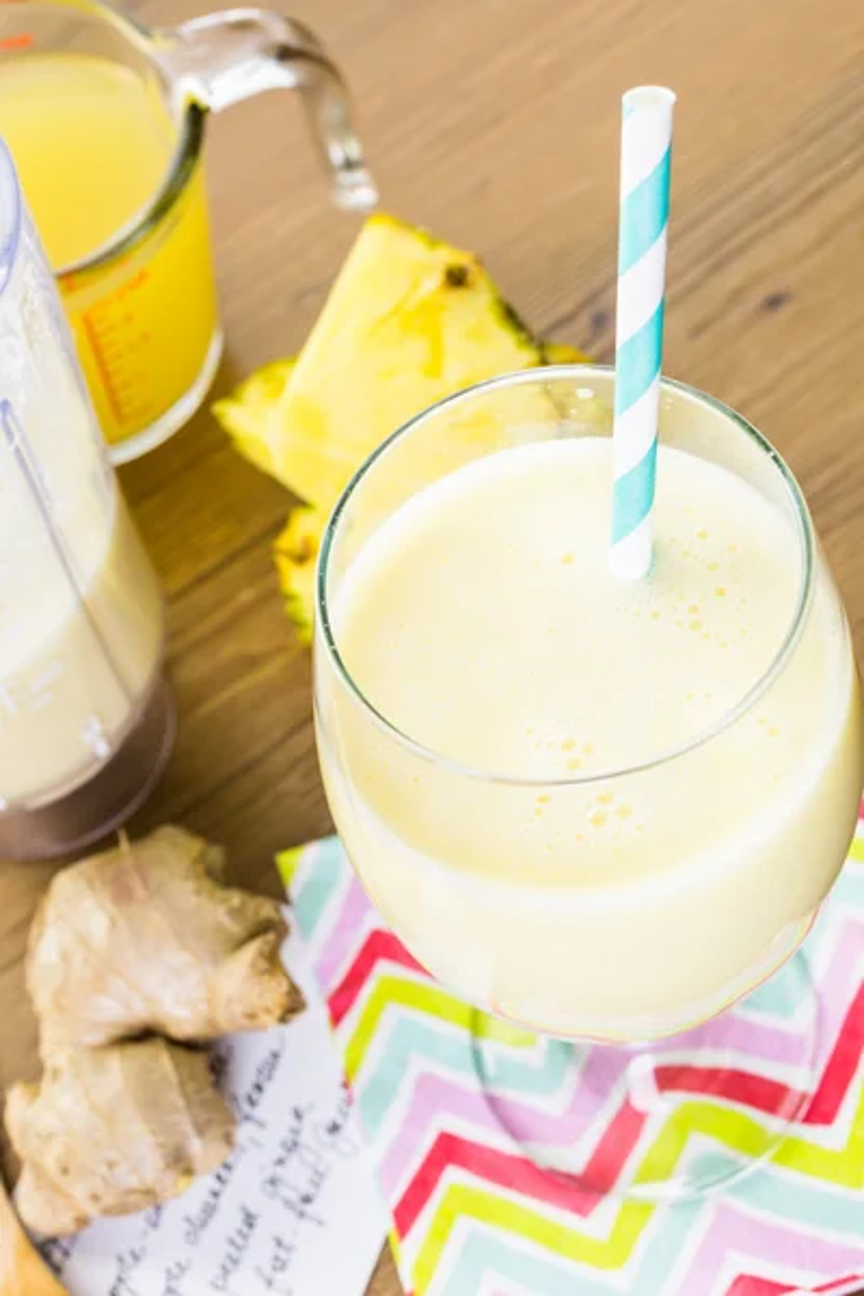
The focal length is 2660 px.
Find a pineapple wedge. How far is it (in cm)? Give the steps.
Pixel: (387, 353)
Opposite edges: (277, 476), (476, 258)
Apparent size = √((476 − 277)² + (476 − 258)²) = 295 px
Physical size ≈ 5.5 cm
Depth = focal length × physical size ÷ apparent size = 2660 × 5.5 ÷ 295 = 49.6 cm
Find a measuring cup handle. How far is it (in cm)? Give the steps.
Pixel: (268, 65)
Opposite edges: (184, 22), (376, 193)
Apparent size = √((376 − 184)² + (193 − 22)²) = 257 px
Physical size ≈ 5.0 cm
Depth = focal length × physical size ÷ apparent size = 2660 × 5.0 ÷ 257 = 51.8 cm
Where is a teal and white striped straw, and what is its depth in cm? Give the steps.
Pixel: (640, 320)
Opposite edges: (631, 579), (649, 87)
Apparent size = √((649 − 631)² + (579 − 87)²) = 492 px
Physical size ≈ 6.9 cm
Depth = focal length × physical size ÷ apparent size = 2660 × 6.9 ÷ 492 = 37.3 cm
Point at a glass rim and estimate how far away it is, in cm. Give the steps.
Pixel: (610, 772)
Opposite edges: (316, 616), (813, 551)
Apparent size = √((813 − 316)² + (616 − 551)²) = 501 px
Physical size ≈ 7.4 cm
Depth = focal length × physical size ÷ apparent size = 2660 × 7.4 ÷ 501 = 39.3 cm
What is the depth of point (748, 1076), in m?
0.47
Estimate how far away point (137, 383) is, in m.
0.53
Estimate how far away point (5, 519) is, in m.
0.43
